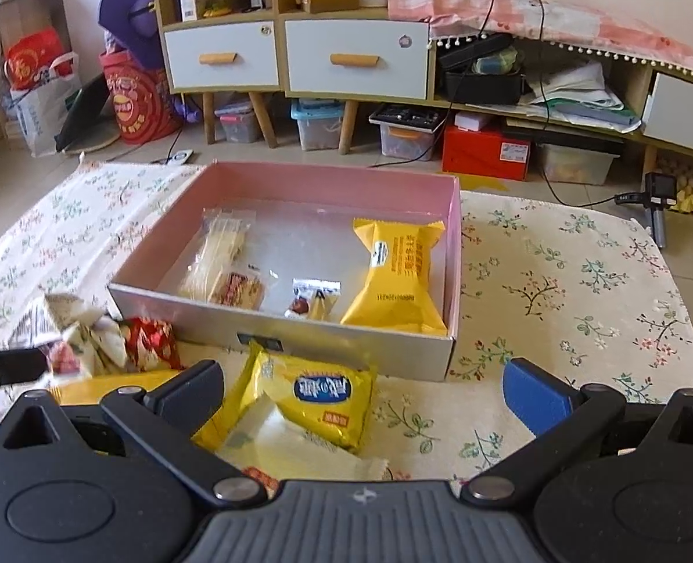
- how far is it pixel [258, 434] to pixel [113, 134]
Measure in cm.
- 161.1 centimeters
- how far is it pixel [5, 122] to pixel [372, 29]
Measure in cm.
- 174.2 centimeters
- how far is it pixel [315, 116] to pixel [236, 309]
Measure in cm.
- 100.2 centimeters
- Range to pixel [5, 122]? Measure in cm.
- 144.0 centimeters
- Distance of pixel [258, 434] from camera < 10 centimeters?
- no
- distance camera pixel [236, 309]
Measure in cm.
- 27.0 centimeters
